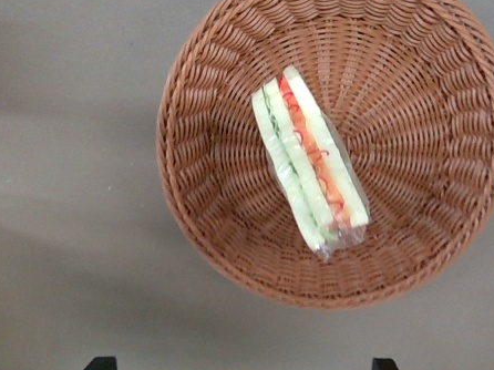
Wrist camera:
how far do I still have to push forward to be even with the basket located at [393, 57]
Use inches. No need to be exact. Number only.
9
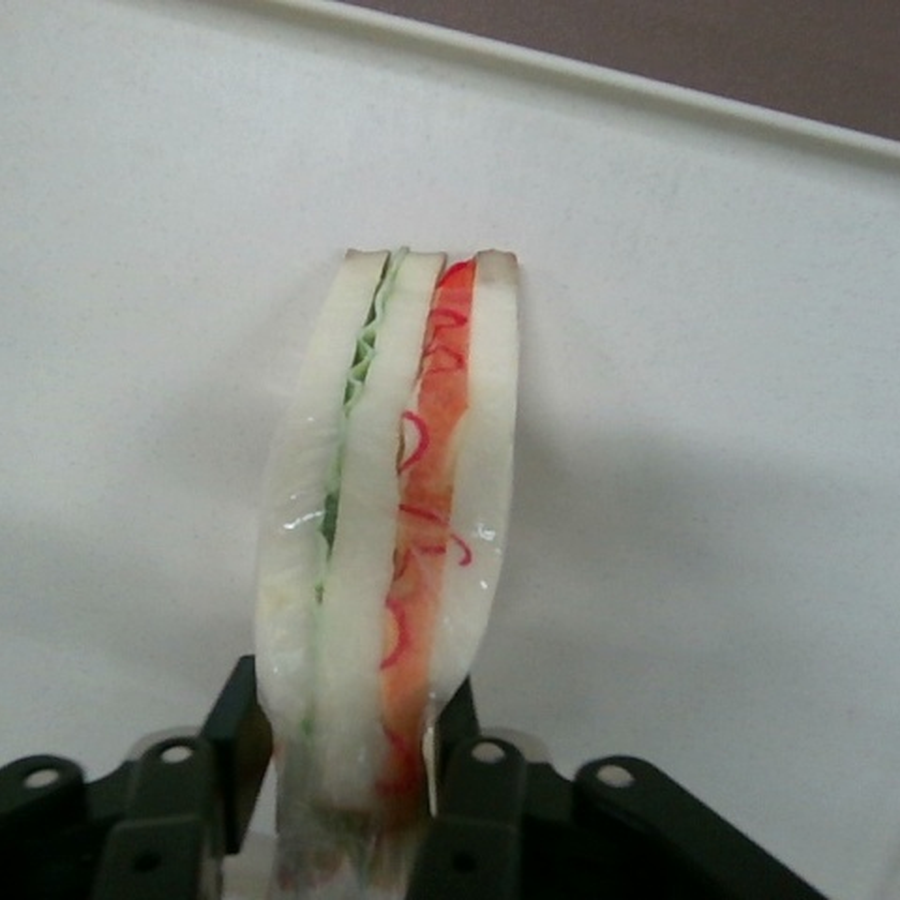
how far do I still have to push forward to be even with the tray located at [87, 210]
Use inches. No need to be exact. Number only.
2
